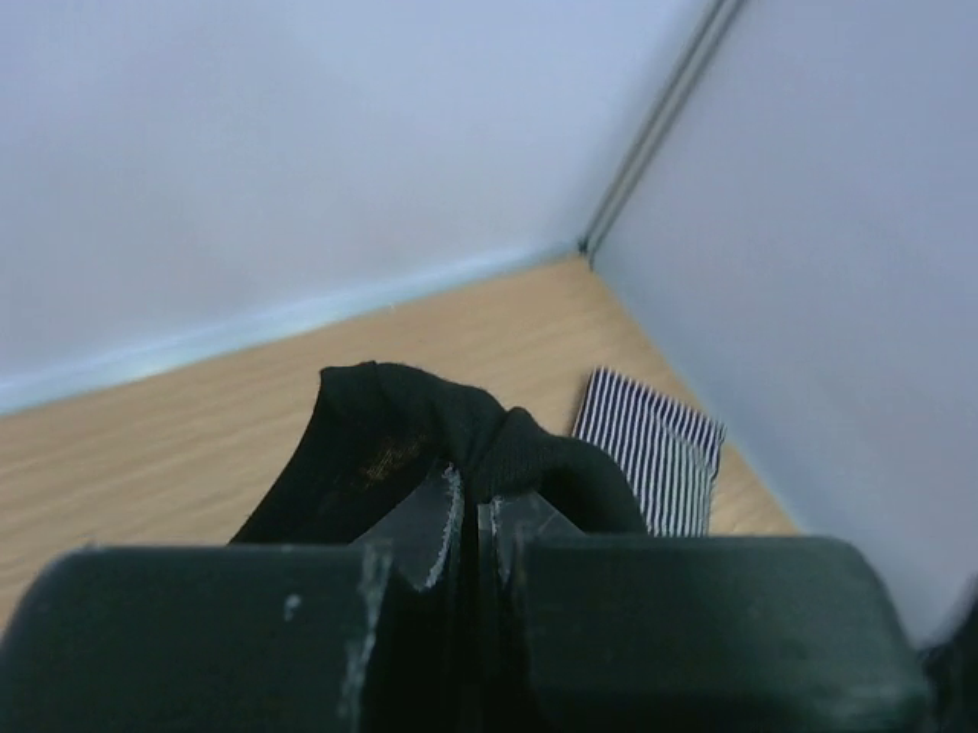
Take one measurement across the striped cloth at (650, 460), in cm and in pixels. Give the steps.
Physical size ≈ 19.3 cm
Endpoints: (574, 425), (712, 490)
Apparent size = √((712 − 574)² + (490 − 425)²) = 153 px
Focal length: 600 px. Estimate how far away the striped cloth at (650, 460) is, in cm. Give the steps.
Distance from the camera = focal length × physical size ÷ apparent size = 600 × 19.3 ÷ 153 = 75.7 cm
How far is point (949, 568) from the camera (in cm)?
70.0
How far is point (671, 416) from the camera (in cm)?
80.2
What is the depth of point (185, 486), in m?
0.595
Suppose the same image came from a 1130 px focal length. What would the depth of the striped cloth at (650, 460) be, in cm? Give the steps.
Distance from the camera = focal length × physical size ÷ apparent size = 1130 × 19.3 ÷ 153 = 142.5 cm
